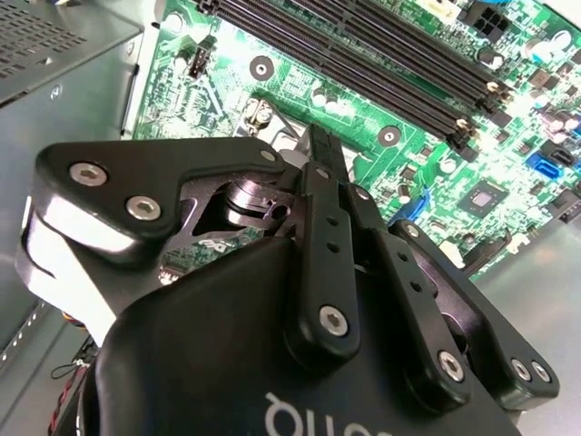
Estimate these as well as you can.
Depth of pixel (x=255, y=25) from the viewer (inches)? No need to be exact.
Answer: I'd estimate 6 inches.
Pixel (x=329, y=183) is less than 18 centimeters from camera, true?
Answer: yes
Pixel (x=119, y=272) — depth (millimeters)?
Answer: Around 74 millimeters.
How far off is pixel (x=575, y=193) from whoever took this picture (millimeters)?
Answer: It's 202 millimeters away.
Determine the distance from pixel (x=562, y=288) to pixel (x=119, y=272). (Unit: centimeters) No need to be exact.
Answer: I'd say 29 centimeters.
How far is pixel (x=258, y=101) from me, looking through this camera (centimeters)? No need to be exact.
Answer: It's 18 centimeters away.
